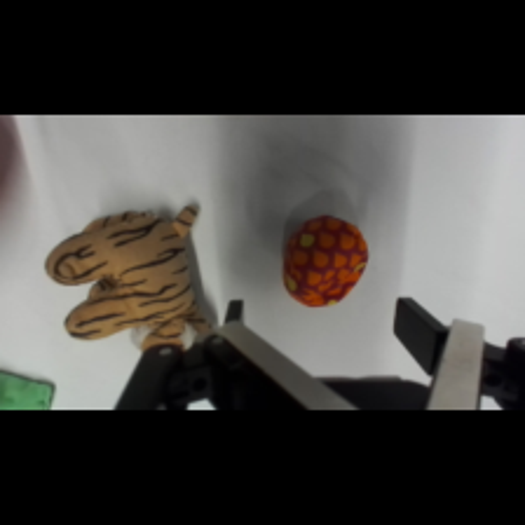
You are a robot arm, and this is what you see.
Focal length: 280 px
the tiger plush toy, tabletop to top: 75 mm
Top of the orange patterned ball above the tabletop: 57 mm
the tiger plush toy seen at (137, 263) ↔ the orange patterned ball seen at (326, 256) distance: 122 mm
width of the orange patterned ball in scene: 53 mm
